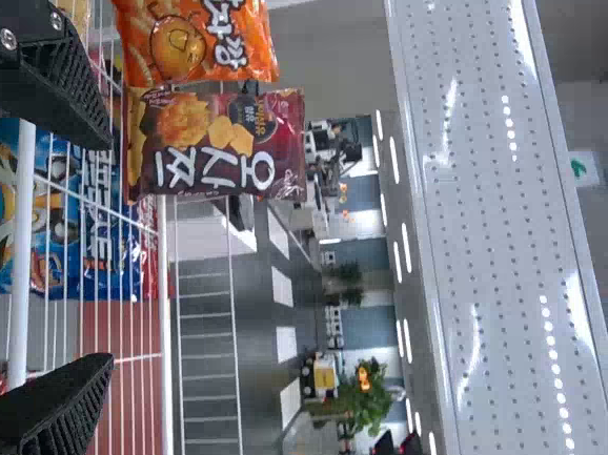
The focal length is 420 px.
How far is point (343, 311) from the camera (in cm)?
766.1
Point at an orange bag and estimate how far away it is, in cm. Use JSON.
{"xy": [179, 41], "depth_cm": 53.4}
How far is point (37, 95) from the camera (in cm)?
12.3
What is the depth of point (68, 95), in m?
0.13
